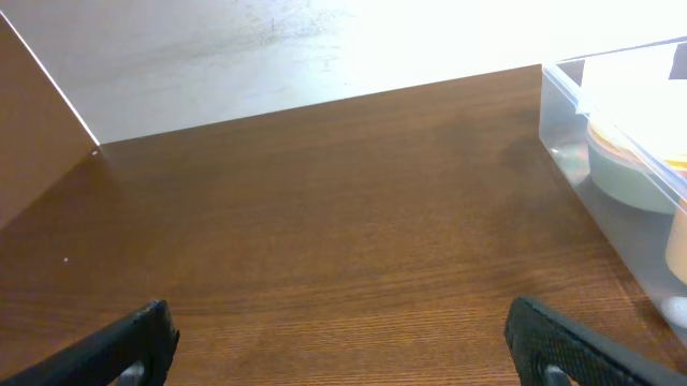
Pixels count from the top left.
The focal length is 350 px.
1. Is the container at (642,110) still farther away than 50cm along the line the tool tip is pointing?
nope
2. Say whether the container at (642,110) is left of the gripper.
nope
